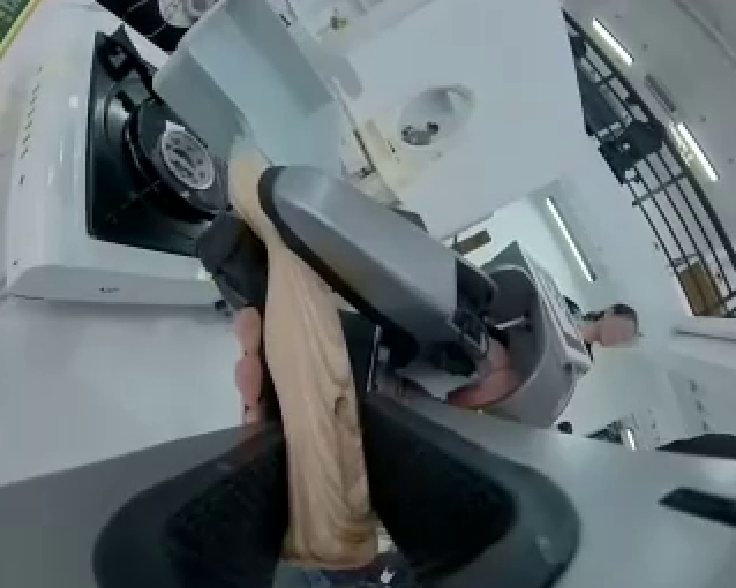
I need to know if pixel x=626, y=51 is closer than 9 metres to the camera.
A) No
B) Yes
=> B
Would you say the handle at x=310, y=381 or pixel x=455, y=377 is farther from the camera?
A) pixel x=455, y=377
B) the handle at x=310, y=381
=> A
Give the depth of pixel x=453, y=47 relative to the camera.
A) 2.29 metres
B) 0.32 metres
C) 0.62 metres
D) 1.19 metres
=> A
Pixel x=499, y=155 is how far from the camera?
A) 4.05 metres
B) 7.04 metres
C) 2.33 metres
=> C
Need depth of pixel x=128, y=107 from the camera.
A) 0.23 metres
B) 0.13 metres
=> A
How far does pixel x=84, y=169 lie from the point of view of this shot?
A) 0.13 metres
B) 0.18 metres
C) 0.25 metres
=> B
Calculate the distance from pixel x=128, y=107 to the handle at x=310, y=381.
A) 0.29 metres
B) 0.19 metres
=> A
How far back from the lens is pixel x=457, y=125?
A) 2.38 metres
B) 1.51 metres
=> A
